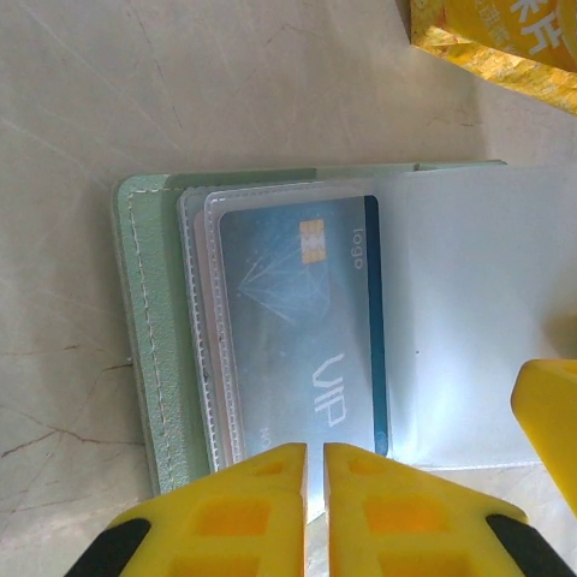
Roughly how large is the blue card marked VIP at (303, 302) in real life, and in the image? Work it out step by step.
True span ≈ 6.4 cm
Opposite edges: (298, 205), (311, 440)
Span in pixels = √((311 - 298)² + (440 - 205)²) = 235 px
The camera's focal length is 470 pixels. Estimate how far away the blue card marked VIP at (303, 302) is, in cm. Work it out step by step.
Depth = focal length × true span / span in pixels = 470 × 6.4 / 235 = 12.8 cm
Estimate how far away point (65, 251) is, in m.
0.09
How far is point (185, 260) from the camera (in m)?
0.10
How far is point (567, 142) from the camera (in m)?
0.25
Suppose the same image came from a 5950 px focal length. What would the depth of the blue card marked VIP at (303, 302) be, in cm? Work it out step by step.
Depth = focal length × true span / span in pixels = 5950 × 6.4 / 235 = 162.0 cm
